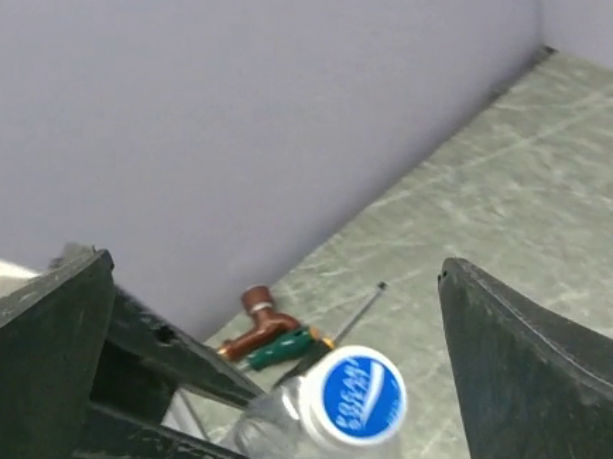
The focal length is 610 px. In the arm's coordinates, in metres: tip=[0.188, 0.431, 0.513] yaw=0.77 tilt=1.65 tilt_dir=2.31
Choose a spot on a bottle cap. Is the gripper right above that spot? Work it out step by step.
Bottle cap: pixel (353, 387)
Spot straight below the gripper: (354, 380)
Offset right in the image: about -0.001 m
Offset up in the image: about -0.001 m
Image right, in the arm's axes = (cos(yaw), sin(yaw)) = (cos(0.77), sin(0.77)) = (0.718, 0.696)
Image up, in the arm's axes = (-sin(yaw), cos(yaw)) = (-0.696, 0.718)
Move = offset right * image right + offset up * image up = -0.001 * (0.718, 0.696) + (-0.001) * (-0.696, 0.718) = (0.000, -0.001) m
New position = tip + move = (0.188, 0.431) + (0.000, -0.001) = (0.188, 0.430) m
Length of the move = sqrt(0.000^2 + (-0.001)^2) = 0.001 m
Lined up (within 0.02 m)? 0.001 < 0.02, so yes
